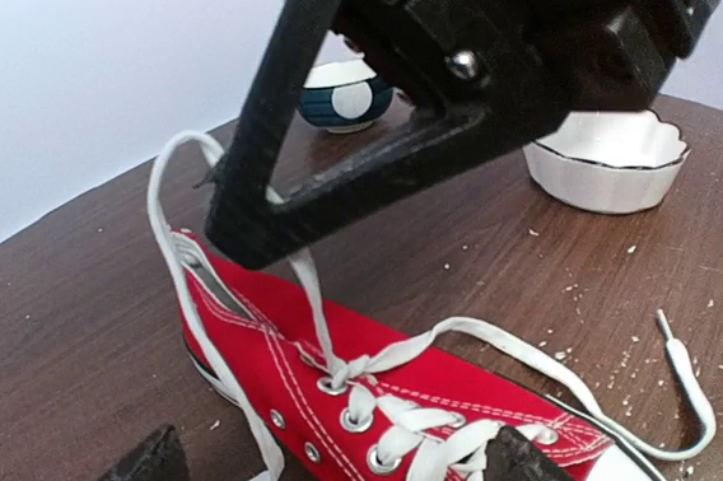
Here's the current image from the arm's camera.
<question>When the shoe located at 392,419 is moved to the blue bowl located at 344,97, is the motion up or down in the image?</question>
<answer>up</answer>
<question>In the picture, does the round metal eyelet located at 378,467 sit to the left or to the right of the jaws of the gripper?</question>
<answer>right</answer>
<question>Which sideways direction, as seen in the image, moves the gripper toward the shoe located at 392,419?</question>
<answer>right</answer>
